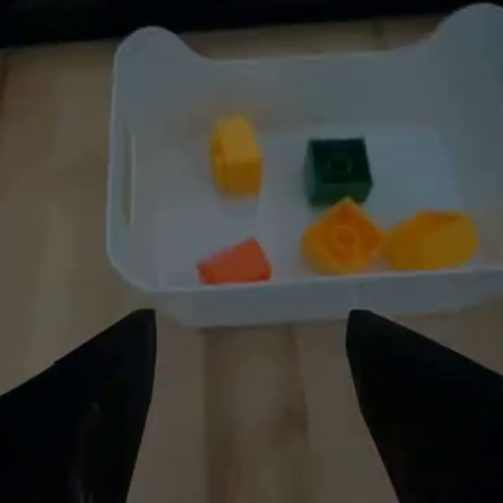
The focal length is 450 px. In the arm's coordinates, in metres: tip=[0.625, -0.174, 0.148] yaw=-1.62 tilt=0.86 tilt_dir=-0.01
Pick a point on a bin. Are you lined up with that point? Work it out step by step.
Bin: at (146, 183)
Spot straight below the gripper: (251, 421)
Error right in the picture ≈ -0.056 m
Error up in the picture ≈ 0.127 m
Picture right, in the arm's axes = (cos(yaw), sin(yaw)) = (cos(-1.62), sin(-1.62)) = (-0.049, -0.999)
Picture up, in the arm's axes = (-sin(yaw), cos(yaw)) = (0.999, -0.049)
Move = error right × picture right + error up × picture up = -0.056 × (-0.049, -0.999) + 0.127 × (0.999, -0.049) = (0.130, 0.050) m
Goal = tip + move = (0.625, -0.174) + (0.130, 0.050) = (0.755, -0.124) m
Distance to move = √(0.130² + 0.050²) = 0.139 m
Lined up (within 0.02 m)? 0.139 ≥ 0.02, so no
